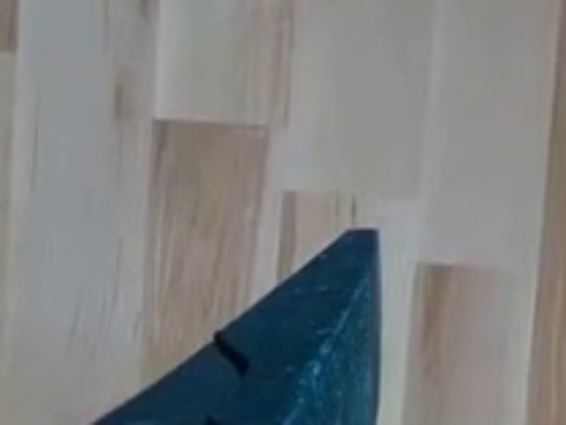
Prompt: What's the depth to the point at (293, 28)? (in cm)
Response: Its depth is about 29.3 centimetres.

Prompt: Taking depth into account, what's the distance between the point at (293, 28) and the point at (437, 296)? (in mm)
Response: About 105 millimetres.

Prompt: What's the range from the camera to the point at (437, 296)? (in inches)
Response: Roughly 12.1 inches from the viewpoint.

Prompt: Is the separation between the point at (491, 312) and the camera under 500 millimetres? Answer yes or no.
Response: Yes

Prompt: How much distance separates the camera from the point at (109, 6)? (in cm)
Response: Approximately 29.3 centimetres.

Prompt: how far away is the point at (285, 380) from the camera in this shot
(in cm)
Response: Somewhere near 7.0 centimetres.

